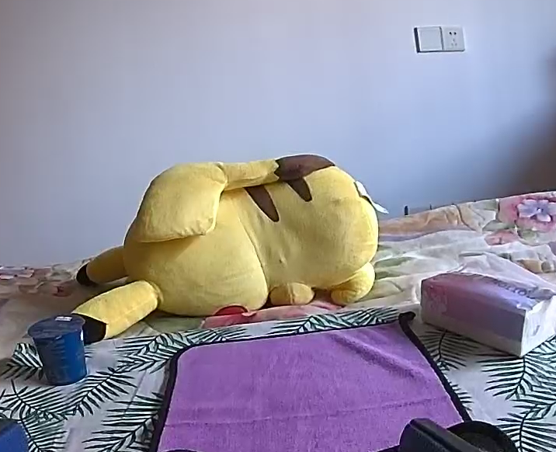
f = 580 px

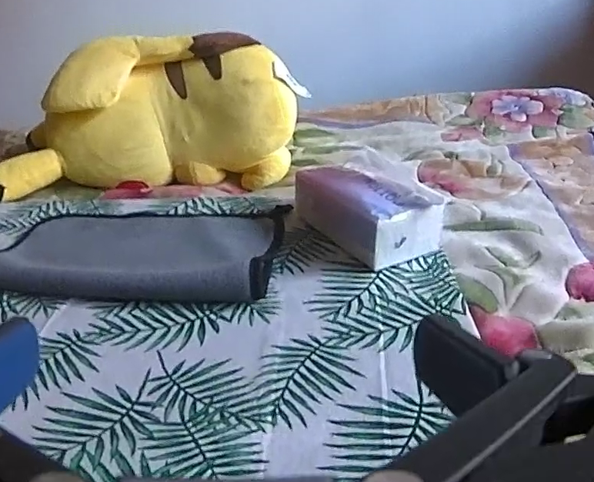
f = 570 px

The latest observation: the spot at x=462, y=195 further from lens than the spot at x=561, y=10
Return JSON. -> {"result": false}
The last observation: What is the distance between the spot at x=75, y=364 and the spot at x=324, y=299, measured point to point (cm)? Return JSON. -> {"result_cm": 22.4}
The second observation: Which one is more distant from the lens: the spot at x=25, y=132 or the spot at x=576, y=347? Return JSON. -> {"result": "spot at x=25, y=132"}
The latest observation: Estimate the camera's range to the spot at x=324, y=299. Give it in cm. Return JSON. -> {"result_cm": 51.4}
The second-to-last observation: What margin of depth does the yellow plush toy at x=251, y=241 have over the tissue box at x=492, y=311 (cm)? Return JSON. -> {"result_cm": 23.4}
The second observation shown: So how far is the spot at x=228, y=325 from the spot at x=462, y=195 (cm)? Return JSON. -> {"result_cm": 41.6}
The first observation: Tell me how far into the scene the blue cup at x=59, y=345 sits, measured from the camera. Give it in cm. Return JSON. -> {"result_cm": 61.5}
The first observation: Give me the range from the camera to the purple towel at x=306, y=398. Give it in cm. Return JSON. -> {"result_cm": 56.2}
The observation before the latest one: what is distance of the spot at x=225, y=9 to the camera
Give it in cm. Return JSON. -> {"result_cm": 177.8}
